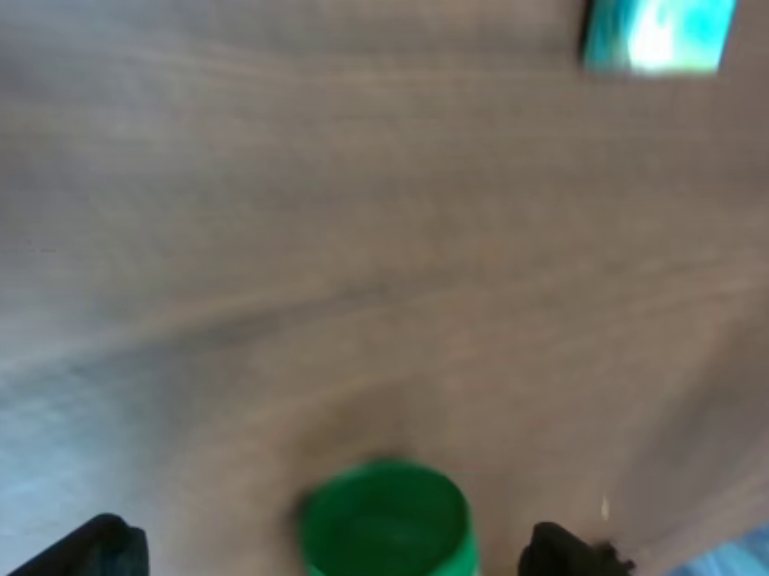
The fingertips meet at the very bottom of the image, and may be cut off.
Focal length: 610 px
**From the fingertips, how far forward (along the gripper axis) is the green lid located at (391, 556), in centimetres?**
8.9 centimetres

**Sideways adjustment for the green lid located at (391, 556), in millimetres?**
Right by 23 millimetres

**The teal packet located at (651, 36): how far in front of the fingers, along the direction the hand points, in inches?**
6.7 inches

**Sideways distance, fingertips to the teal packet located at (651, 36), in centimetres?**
Right by 11.7 centimetres

